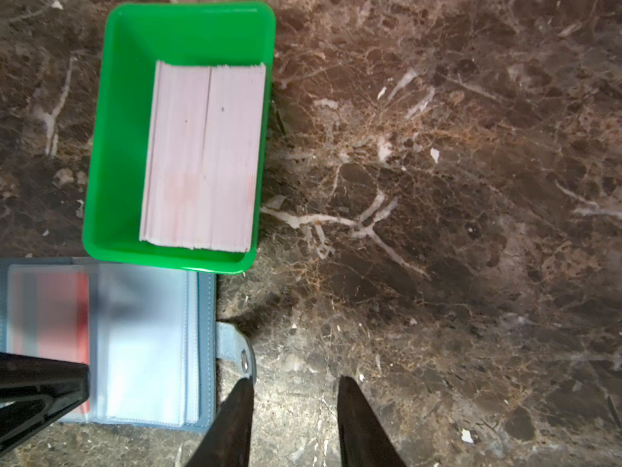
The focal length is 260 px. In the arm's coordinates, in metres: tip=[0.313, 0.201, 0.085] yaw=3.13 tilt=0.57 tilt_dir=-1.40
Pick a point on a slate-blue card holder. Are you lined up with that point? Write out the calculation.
Slate-blue card holder: pixel (149, 343)
Going straight down, the gripper lands at: (306, 338)
Gap right in the image ≈ -0.103 m
Gap up in the image ≈ -0.006 m
Image right, in the arm's axes = (cos(yaw), sin(yaw)) = (cos(3.13), sin(3.13)) = (-1.000, 0.012)
Image up, in the arm's axes = (-sin(yaw), cos(yaw)) = (-0.012, -1.000)
Move = gap right × image right + gap up × image up = -0.103 × (-1.000, 0.012) + (-0.006) × (-0.012, -1.000) = (0.103, 0.005) m
New position = tip + move = (0.313, 0.201) + (0.103, 0.005) = (0.416, 0.206) m
Length of the move = √(0.103² + 0.005²) = 0.103 m
Lined up (within 0.02 m)? 0.103 ≥ 0.02, so no
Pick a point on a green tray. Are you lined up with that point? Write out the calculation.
Green tray: pixel (117, 122)
Going straight down, the gripper lands at: (306, 338)
Gap right in the image ≈ -0.105 m
Gap up in the image ≈ 0.117 m
Image right, in the arm's axes = (cos(yaw), sin(yaw)) = (cos(3.13), sin(3.13)) = (-1.000, 0.012)
Image up, in the arm's axes = (-sin(yaw), cos(yaw)) = (-0.012, -1.000)
Move = gap right × image right + gap up × image up = -0.105 × (-1.000, 0.012) + 0.117 × (-0.012, -1.000) = (0.104, -0.118) m
New position = tip + move = (0.313, 0.201) + (0.104, -0.118) = (0.417, 0.083) m
Length of the move = √(0.104² + (-0.118)²) = 0.157 m
Lined up (within 0.02 m)? 0.157 ≥ 0.02, so no
